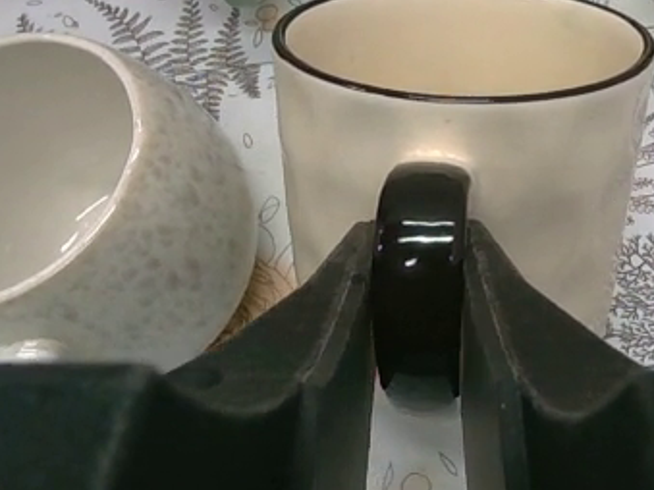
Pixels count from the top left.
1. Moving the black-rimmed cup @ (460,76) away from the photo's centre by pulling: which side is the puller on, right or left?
right
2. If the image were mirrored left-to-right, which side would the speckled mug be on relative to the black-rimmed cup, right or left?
right
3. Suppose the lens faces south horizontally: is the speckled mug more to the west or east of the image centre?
east
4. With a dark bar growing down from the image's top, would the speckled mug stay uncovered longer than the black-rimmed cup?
yes
